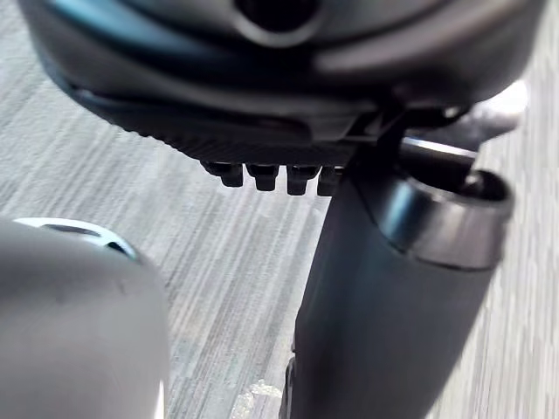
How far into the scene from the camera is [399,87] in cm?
4.1

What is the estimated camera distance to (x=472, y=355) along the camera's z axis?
838 millimetres

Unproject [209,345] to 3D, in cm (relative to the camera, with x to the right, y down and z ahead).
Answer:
(-16.1, 24.2, 51.6)

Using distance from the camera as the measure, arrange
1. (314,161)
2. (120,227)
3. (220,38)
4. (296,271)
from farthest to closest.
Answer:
(296,271)
(120,227)
(314,161)
(220,38)

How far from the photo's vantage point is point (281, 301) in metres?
0.591

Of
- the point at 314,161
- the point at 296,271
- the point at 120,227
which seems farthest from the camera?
the point at 296,271

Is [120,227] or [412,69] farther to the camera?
[120,227]

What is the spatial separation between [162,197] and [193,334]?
0.276 metres

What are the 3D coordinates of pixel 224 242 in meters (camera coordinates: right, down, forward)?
(-0.141, 0.041, 0.557)

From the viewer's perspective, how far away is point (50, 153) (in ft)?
1.488

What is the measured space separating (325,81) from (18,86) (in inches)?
26.10

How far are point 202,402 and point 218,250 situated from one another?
0.292m

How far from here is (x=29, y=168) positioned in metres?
0.439

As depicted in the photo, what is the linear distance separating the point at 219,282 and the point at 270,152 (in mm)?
522

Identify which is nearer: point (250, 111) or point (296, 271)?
point (250, 111)

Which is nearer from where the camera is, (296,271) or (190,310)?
(190,310)

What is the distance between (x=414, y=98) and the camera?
1.69 inches

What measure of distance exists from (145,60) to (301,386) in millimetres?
76

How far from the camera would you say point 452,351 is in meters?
0.055

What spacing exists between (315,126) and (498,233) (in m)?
0.038

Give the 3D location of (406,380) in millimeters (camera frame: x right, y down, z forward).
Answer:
(25, 34, 55)

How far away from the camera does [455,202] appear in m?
0.043

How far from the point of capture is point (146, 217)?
501mm
